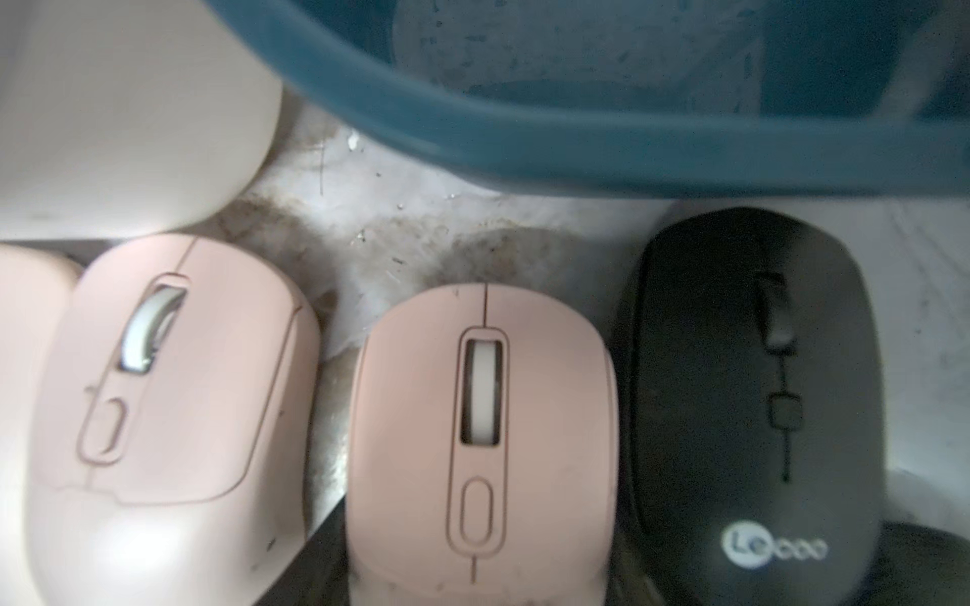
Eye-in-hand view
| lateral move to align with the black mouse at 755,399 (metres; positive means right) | 0.06 |
